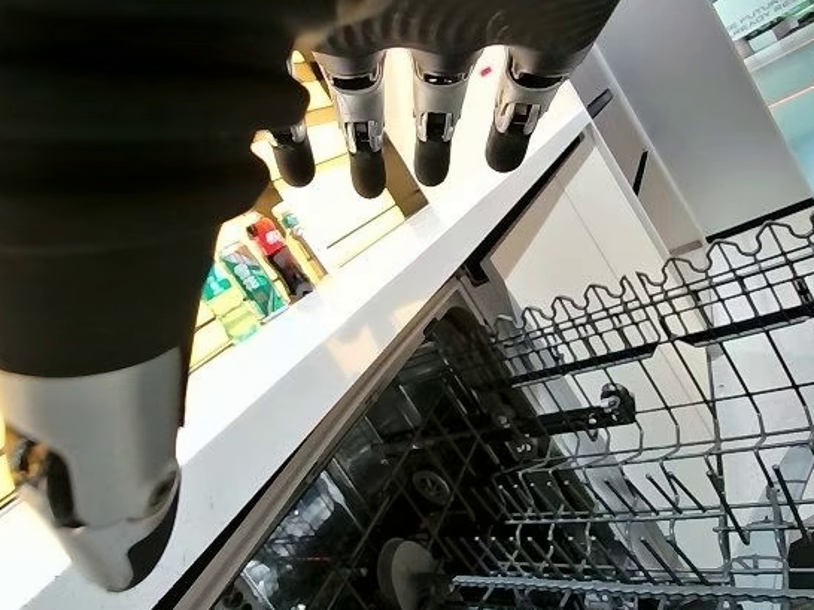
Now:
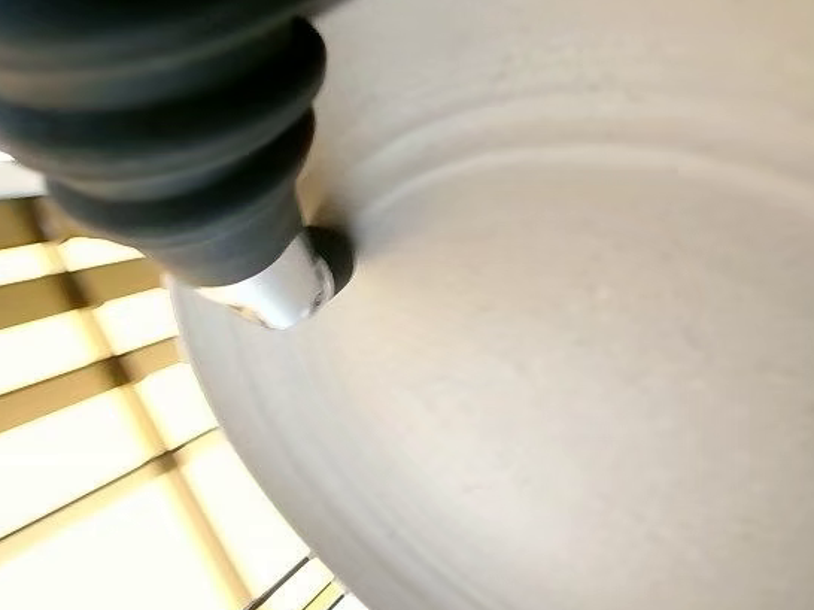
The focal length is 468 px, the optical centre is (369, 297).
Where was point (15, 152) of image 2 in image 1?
out of view
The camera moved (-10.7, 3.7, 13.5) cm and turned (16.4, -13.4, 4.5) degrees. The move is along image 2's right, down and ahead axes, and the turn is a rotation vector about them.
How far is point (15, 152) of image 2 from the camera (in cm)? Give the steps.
Same point in image 1: out of view, so can't triangulate
Depth ≈ 5.4 cm
